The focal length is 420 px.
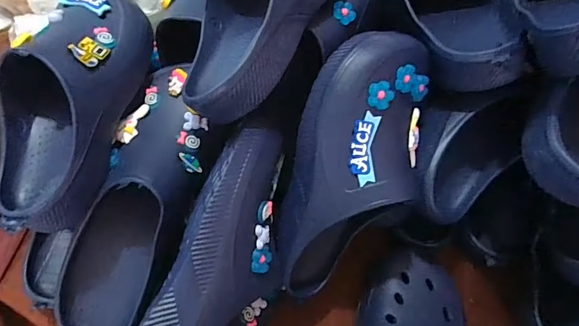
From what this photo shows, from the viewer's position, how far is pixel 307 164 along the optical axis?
0.396 m

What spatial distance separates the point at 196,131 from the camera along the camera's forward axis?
408mm

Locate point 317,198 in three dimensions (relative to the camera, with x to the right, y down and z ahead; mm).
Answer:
(25, 32, 394)

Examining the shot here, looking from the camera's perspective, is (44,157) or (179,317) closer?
(179,317)

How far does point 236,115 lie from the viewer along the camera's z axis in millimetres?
354

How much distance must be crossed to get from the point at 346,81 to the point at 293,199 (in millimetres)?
123

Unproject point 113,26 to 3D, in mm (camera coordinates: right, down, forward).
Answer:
(-175, -135, 394)

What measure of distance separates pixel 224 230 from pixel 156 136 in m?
0.133

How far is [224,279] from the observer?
334mm

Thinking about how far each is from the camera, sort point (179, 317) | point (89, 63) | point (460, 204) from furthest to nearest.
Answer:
point (460, 204), point (89, 63), point (179, 317)

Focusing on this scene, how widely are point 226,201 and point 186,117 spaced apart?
0.118 metres

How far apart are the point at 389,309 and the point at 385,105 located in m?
0.220

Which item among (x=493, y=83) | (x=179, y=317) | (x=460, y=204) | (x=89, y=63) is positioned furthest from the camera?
(x=460, y=204)

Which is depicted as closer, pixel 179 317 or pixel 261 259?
pixel 179 317

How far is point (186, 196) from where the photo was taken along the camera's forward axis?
1.294 ft

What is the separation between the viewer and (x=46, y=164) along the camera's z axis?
0.383 meters

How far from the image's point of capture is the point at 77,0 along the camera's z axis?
0.406m

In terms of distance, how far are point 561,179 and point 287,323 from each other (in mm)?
314

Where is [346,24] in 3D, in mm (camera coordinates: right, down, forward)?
(58, -143, 431)

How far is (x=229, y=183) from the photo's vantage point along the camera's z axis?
339 mm

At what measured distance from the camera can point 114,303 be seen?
41.5 cm

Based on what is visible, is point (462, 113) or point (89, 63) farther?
point (462, 113)

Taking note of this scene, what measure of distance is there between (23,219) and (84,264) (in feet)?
0.509
